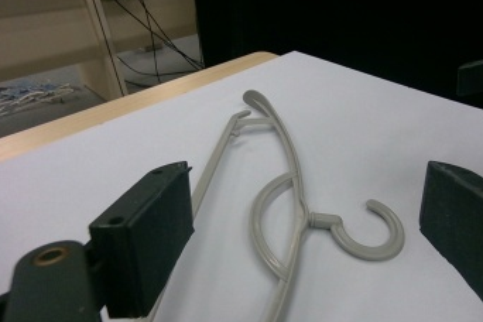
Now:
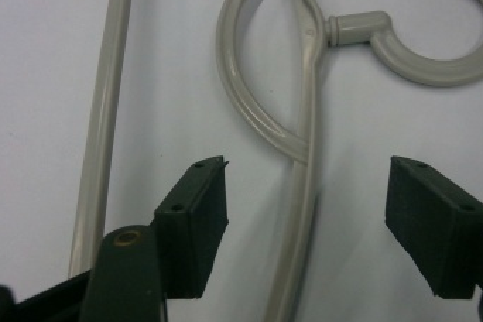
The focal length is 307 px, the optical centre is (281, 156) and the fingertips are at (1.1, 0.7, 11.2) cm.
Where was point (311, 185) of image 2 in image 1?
[287, 295]
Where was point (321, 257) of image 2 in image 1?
out of view
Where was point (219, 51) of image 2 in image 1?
[252, 213]
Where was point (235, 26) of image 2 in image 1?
[263, 203]
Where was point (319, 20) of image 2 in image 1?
[306, 212]
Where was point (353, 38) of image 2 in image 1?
[322, 225]
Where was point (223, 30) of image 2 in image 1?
[257, 203]
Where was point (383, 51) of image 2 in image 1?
[337, 235]
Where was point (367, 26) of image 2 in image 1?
[330, 221]
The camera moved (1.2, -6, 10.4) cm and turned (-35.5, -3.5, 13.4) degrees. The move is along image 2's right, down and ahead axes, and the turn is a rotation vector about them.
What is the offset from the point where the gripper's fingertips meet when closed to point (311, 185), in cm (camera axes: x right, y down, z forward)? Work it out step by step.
Same point in image 1: (287, 295)
Lens distortion: small
Corrected for the turn = (287, 295) rotated by (35.5, 3.5, -13.4) degrees = (313, 90)
Parallax in y = 90 - 185 = -95 px
Pixels from centre = 90 - 156 = -66 px
Depth = (focal length · move down - pixels from centre · move ahead) / parallax = (307 · (-6) - (-66) · 10.4) / (-95) = (-1842 - (-686.4)) / (-95) = -1155.6 / (-95) = 12.2 cm
Right of the camera = (x - centre x) · depth / focal length = (311 - 281) · 12.2 / 307 = 1.2 cm
Down from the camera = (y - centre y) · depth / focal length = (185 - 156) · 12.2 / 307 = 1.2 cm
Offset = (right, down, depth) - fingertips = (1.2, 1.2, 12.2) - (1.1, 0.7, 11.2) = (0.1, 0.5, 1.0) cm
Between the fingers? maybe
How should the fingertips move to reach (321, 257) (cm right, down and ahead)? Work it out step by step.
Same point in image 1: out of view, so can't triangulate
Estimated depth ≈ 12.0 cm
Right of the camera = (x - centre x) · depth / focal length = (321 - 281) · 12.0 / 307 = 1.6 cm
Down from the camera = (y - centre y) · depth / focal length = (257 - 156) · 12.0 / 307 = 3.9 cm
Offset = (right, down, depth) - fingertips = (1.6, 3.9, 12.0) - (1.1, 0.7, 11.2) = (0.5, 3.2, 0.8) cm
Between the fingers? no
